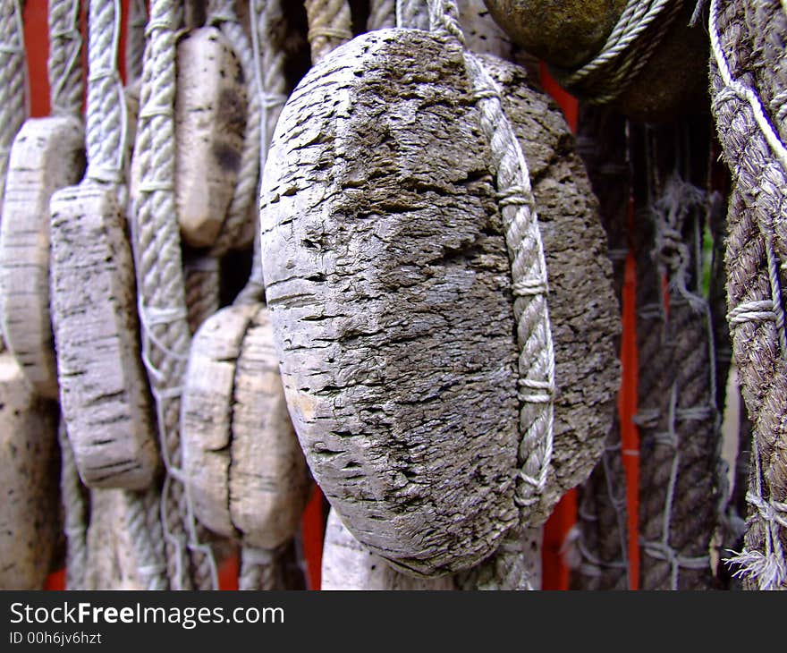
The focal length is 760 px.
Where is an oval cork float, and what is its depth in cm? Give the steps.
Location: (422, 302)
Endpoints: (377, 34), (467, 566)
Apparent span = √((467 − 377)² + (566 − 34)²) = 540 px
True span ≈ 16.0 cm
Distance from the camera = focal length × true span ÷ apparent span = 760 × 16.0 ÷ 540 = 22.5 cm
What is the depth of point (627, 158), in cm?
31.7
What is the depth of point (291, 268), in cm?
21.8
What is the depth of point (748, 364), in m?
0.231
